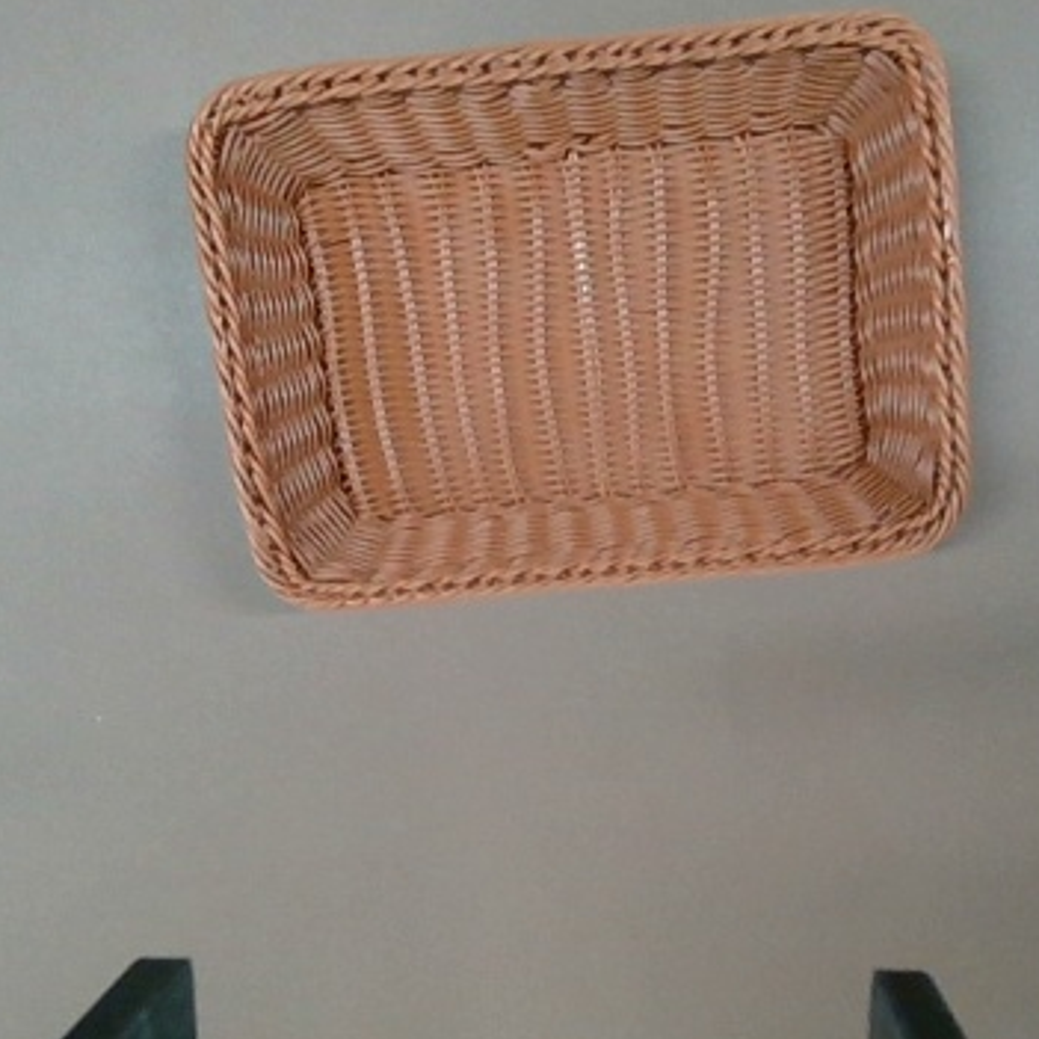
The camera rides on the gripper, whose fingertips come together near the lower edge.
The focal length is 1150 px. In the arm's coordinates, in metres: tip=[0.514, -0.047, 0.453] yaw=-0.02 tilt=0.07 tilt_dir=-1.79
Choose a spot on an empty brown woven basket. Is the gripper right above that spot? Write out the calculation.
Empty brown woven basket: pixel (581, 563)
Where the gripper would land: (600, 582)
Error right in the image ≈ -0.007 m
Error up in the image ≈ 0.017 m
Image right, in the arm's axes = (cos(yaw), sin(yaw)) = (cos(-0.02), sin(-0.02)) = (1.000, -0.020)
Image up, in the arm's axes = (-sin(yaw), cos(yaw)) = (0.020, 1.000)
Move = error right * image right + error up * image up = -0.007 * (1.000, -0.020) + 0.017 * (0.020, 1.000) = (-0.007, 0.017) m
Target = tip + move = (0.514, -0.047) + (-0.007, 0.017) = (0.507, -0.030) m
Length of the move = sqrt((-0.007)^2 + 0.017^2) = 0.018 m
Lined up (within 0.02 m)? 0.018 < 0.02, so yes
